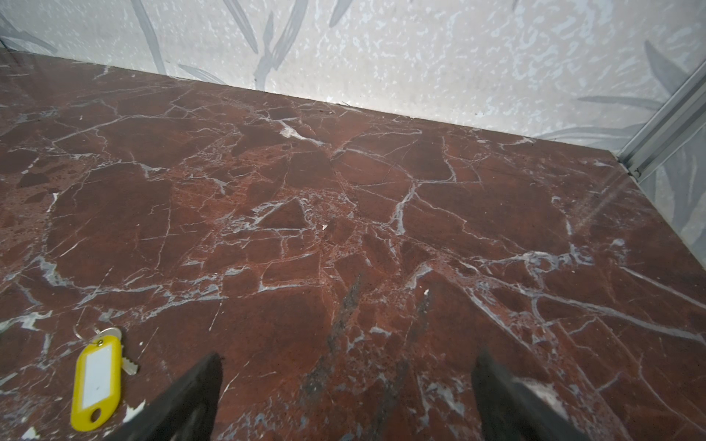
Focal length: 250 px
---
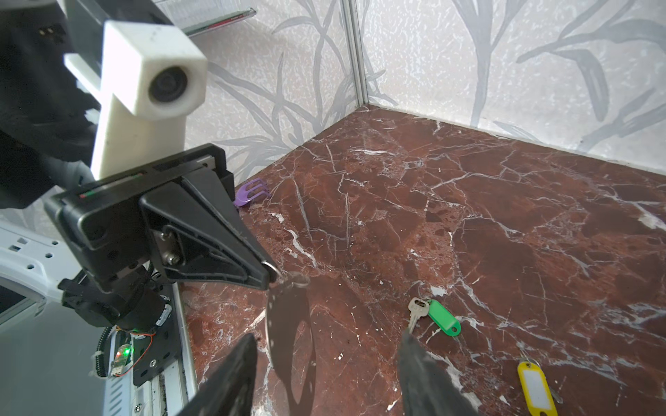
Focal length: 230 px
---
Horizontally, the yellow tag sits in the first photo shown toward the left.
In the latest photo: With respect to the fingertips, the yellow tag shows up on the right side of the frame.
